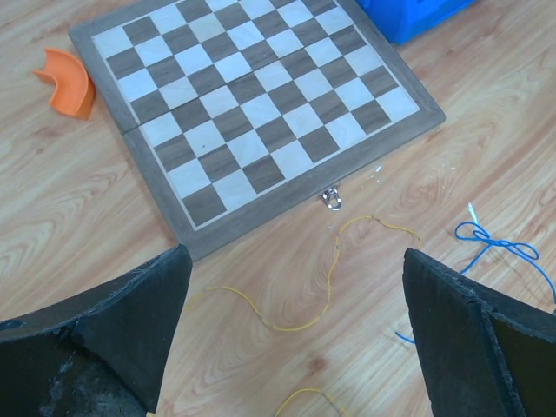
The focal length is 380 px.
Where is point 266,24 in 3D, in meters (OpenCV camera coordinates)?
(-0.012, -0.197, 0.404)

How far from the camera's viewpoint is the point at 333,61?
15.35 inches

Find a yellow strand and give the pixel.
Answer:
[334, 265]

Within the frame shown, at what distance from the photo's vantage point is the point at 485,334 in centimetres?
8.2

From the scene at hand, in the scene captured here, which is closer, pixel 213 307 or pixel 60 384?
pixel 60 384

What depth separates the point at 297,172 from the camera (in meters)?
0.35

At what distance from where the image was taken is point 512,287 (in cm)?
34.3

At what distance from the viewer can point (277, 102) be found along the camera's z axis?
1.233ft

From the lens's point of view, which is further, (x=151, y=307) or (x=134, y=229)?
(x=134, y=229)

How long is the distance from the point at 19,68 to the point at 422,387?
20.44 inches

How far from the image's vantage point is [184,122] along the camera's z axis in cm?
36.9

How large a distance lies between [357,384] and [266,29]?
363 mm

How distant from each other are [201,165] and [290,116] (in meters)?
0.10

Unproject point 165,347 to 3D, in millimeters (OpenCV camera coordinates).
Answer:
(-37, 46, 124)

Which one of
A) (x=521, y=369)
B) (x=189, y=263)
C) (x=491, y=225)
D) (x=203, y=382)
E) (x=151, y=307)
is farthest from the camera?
(x=491, y=225)

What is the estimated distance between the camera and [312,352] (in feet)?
1.08

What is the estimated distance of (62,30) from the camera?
434 millimetres

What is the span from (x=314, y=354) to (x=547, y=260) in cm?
24.6
